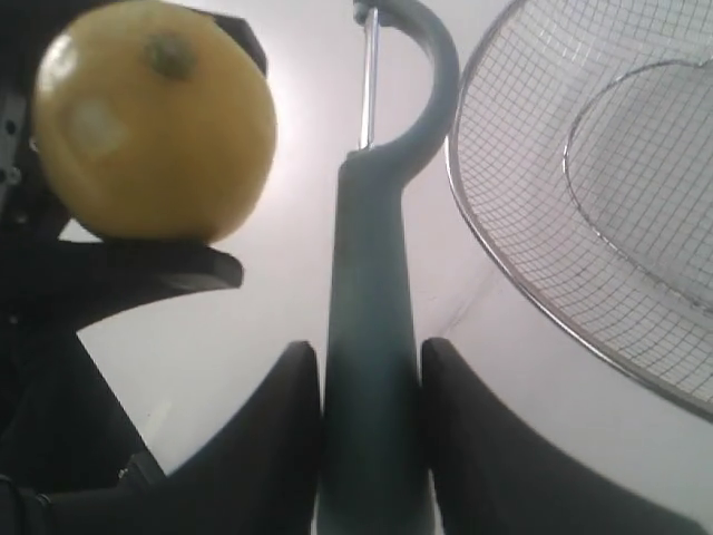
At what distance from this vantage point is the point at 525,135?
0.360 metres

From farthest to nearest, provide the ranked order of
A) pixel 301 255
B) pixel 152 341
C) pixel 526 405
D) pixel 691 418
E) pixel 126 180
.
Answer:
pixel 152 341
pixel 301 255
pixel 526 405
pixel 691 418
pixel 126 180

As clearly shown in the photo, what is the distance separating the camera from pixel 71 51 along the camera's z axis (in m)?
0.109

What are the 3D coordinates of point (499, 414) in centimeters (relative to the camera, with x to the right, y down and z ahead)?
(2.2, 2.6, 8.4)

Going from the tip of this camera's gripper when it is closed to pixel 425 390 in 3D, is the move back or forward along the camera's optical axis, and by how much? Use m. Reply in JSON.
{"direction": "back", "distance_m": 0.019}

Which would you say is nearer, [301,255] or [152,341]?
[301,255]

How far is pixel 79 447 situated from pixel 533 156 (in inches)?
21.13

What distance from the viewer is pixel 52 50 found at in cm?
11.4

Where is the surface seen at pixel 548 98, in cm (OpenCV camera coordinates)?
(12.4, -9.3, 35.5)

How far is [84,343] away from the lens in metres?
0.628

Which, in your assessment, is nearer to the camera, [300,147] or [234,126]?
[234,126]

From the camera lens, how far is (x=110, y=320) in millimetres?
608

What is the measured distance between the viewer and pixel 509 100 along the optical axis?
361 millimetres

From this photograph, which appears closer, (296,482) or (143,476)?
(296,482)

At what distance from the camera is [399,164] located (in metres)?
0.134

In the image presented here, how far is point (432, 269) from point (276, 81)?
273mm

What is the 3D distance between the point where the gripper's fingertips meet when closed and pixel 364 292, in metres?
0.025

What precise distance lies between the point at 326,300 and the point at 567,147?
0.207 metres

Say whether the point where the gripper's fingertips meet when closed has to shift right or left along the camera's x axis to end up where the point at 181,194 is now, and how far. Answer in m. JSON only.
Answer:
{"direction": "left", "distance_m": 0.038}

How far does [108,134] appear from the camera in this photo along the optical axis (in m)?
0.109

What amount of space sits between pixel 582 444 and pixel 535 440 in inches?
10.17

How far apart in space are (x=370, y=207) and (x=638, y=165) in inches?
10.10

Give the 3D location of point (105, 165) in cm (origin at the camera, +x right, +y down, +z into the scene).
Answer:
(-5.0, -1.5, 11.1)

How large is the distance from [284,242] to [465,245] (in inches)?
6.79

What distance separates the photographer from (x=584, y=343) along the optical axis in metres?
0.245

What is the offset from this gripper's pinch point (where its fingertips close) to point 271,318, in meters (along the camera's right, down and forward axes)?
(-0.073, 0.030, 0.344)

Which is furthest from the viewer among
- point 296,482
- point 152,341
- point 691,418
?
point 152,341
